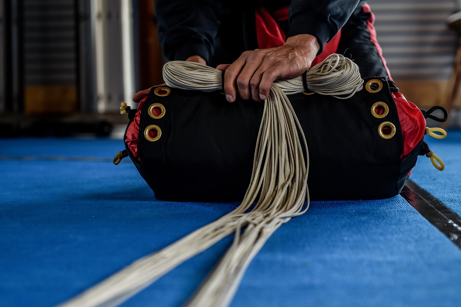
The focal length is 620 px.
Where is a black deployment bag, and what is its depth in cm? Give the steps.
Position in the image: (231, 137)
Endpoints: (127, 148), (420, 146)
Size in pixels = sqrt((420 - 127)^2 + (148 - 146)^2) = 293 px
True size ≈ 49.0 cm
Distance = focal length * true size / size in pixels = 620 * 49.0 / 293 = 103.7 cm
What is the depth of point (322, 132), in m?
1.03
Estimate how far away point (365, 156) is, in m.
1.02
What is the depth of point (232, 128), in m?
1.04
